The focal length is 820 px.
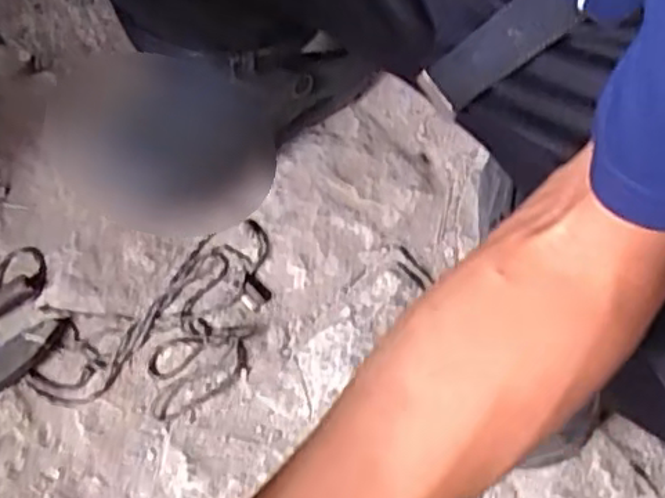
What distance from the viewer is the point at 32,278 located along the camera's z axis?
0.694 m

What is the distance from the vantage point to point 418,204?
72.0 cm

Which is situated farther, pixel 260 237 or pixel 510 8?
pixel 260 237

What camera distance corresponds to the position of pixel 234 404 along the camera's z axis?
0.681 metres

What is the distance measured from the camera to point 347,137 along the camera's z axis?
2.404 feet

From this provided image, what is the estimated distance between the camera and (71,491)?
0.659 metres

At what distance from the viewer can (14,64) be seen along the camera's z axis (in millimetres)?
749

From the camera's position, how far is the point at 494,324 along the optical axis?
32.5 cm

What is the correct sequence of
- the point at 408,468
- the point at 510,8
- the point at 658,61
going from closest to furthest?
the point at 658,61
the point at 408,468
the point at 510,8

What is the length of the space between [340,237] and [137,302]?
182 millimetres

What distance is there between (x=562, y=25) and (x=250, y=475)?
16.79 inches

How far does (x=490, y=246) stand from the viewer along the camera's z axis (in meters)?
0.346

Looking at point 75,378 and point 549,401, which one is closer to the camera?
point 549,401

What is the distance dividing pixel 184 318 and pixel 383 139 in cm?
23.6

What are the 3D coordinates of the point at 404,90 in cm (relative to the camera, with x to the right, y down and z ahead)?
(6.6, -14.5, 75.3)

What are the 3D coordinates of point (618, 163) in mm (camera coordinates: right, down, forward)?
(93, -28, 270)

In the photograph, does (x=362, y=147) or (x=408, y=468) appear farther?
(x=362, y=147)

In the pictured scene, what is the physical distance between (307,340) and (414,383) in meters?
0.378

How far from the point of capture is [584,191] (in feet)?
1.074

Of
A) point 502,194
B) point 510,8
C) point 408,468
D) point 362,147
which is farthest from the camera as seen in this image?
point 362,147

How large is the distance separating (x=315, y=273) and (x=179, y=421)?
0.167 meters

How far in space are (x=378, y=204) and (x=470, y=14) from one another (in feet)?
0.907

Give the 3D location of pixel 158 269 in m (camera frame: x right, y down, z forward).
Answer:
(-0.151, 0.017, 0.710)
